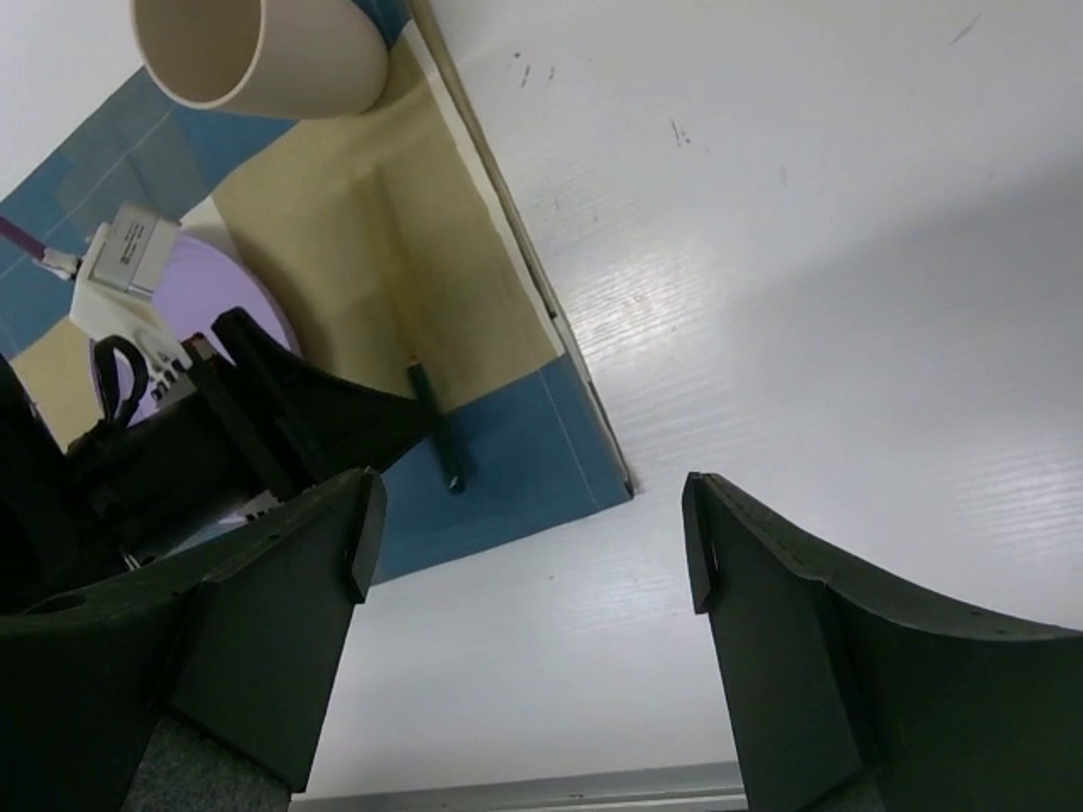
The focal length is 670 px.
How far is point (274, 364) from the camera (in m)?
0.301
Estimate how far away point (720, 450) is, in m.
0.348
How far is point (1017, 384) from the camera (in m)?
0.291
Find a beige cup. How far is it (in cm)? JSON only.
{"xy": [264, 58], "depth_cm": 28.1}
